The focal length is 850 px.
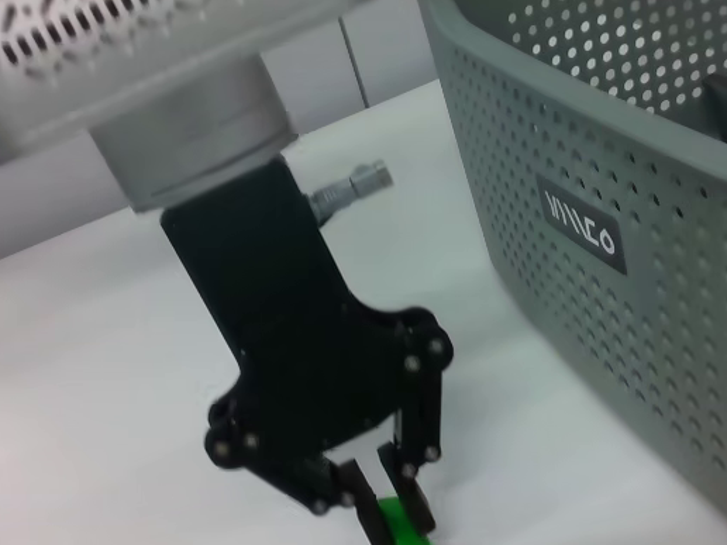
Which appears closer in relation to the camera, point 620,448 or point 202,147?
point 202,147

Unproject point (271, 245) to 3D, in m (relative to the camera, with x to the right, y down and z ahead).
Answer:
(-0.026, -0.008, 0.244)

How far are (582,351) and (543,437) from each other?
40 mm

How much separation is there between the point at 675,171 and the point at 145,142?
13.7cm

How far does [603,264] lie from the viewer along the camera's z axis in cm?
28.9

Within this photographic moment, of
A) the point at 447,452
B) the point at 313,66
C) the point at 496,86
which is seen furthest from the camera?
the point at 313,66

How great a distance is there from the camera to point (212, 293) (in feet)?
0.81

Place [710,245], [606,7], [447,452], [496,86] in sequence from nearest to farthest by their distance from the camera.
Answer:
[710,245] < [496,86] < [447,452] < [606,7]

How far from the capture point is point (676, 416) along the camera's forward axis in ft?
0.94

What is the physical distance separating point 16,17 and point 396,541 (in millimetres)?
211

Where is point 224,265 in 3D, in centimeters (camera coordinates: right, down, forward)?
(-3.9, -0.2, 24.5)

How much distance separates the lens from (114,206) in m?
0.72

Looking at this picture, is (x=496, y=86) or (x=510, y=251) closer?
(x=496, y=86)

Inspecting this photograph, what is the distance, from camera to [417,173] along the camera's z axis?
58.3 centimetres

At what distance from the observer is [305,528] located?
35.4 centimetres

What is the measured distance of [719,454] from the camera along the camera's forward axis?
270 mm

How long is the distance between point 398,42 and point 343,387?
50.8cm

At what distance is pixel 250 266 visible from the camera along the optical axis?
246mm

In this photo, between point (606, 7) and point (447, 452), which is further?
point (606, 7)

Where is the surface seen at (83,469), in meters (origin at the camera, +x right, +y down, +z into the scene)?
(-0.139, 0.098, 0.433)

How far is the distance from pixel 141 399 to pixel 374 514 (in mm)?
208

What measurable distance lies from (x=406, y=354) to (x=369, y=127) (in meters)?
0.43

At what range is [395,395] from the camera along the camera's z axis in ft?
0.89
